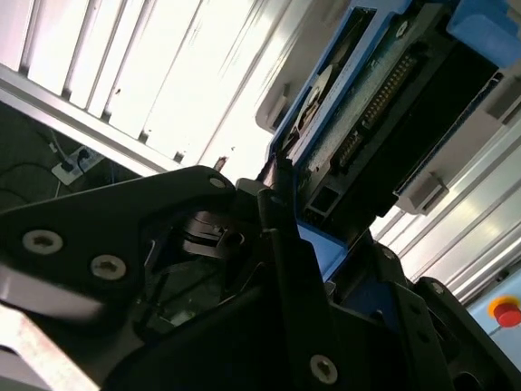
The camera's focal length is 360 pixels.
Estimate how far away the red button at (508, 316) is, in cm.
42.0
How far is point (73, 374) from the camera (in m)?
0.060
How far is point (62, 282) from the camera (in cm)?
6.1
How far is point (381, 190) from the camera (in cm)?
12.1
